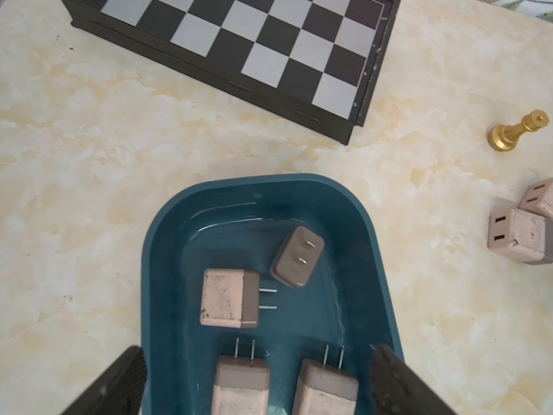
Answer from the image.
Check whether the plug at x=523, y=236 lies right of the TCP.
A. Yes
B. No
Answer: A. Yes
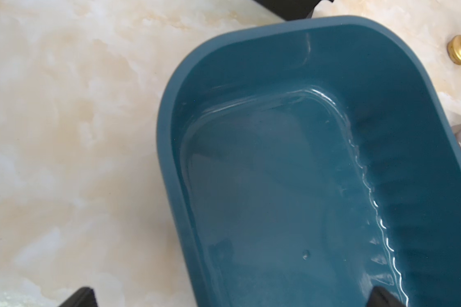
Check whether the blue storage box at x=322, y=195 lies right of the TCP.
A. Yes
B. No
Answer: A. Yes
